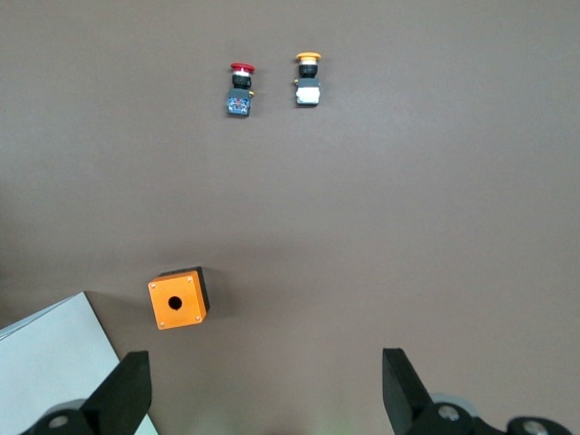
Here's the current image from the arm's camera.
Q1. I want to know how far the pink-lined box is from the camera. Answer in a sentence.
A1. I can't see the pink-lined box here.

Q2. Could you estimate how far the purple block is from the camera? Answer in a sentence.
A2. I can't see the purple block here.

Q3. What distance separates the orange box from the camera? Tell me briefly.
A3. Around 63.3cm.

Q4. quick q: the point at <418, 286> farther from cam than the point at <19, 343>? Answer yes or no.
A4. Yes

